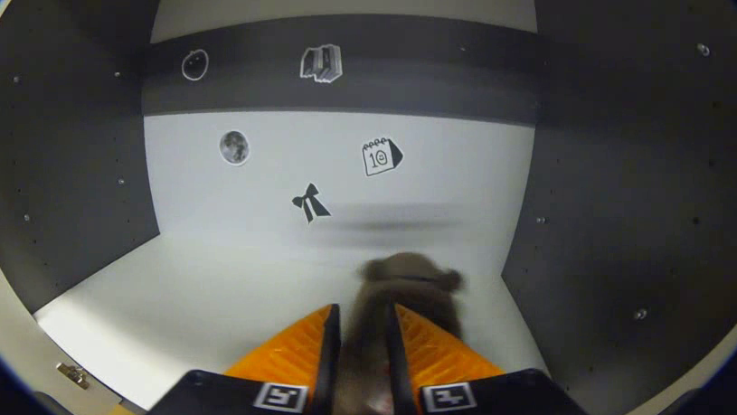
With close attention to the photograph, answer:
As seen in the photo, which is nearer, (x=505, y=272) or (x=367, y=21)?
(x=367, y=21)

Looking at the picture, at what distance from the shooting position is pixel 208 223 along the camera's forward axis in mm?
334

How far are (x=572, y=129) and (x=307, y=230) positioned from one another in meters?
0.294

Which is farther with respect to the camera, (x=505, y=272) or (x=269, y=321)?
(x=505, y=272)

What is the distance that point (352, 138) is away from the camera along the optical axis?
0.281m

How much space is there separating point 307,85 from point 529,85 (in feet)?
0.764

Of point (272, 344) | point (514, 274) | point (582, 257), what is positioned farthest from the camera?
point (514, 274)

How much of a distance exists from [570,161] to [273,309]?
315mm

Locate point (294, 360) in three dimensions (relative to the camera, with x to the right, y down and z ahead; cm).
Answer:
(-2.8, 6.7, 9.4)

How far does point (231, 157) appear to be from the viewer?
11.74 inches

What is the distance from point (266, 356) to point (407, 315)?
2.88 inches

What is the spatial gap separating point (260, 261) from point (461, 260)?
0.808 feet

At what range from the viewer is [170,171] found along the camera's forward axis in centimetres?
31.1

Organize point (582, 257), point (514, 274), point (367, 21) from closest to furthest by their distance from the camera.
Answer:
point (582, 257) → point (367, 21) → point (514, 274)

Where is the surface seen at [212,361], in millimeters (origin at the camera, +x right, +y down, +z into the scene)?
(-126, 146, 180)

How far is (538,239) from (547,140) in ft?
0.357

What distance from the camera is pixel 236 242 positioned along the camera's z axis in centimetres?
34.0

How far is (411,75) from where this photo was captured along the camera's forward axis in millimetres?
252

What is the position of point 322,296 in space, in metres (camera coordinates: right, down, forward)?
(-0.049, 0.108, 0.294)

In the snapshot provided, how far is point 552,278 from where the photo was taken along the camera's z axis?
0.680 ft

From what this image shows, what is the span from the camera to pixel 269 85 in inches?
10.42

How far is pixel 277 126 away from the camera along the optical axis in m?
0.282

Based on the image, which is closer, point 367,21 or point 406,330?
point 406,330
